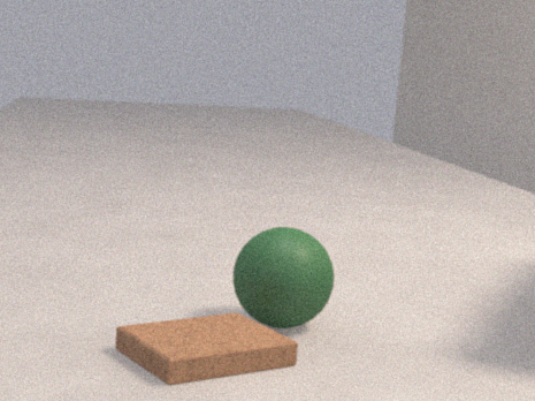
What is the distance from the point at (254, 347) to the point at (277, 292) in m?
0.043
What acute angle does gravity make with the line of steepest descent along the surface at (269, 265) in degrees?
25
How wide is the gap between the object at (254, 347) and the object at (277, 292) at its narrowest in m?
0.007
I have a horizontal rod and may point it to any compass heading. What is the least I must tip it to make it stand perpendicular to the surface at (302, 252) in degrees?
42
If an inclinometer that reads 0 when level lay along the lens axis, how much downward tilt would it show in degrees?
9
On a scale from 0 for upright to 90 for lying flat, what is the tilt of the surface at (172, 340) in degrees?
90
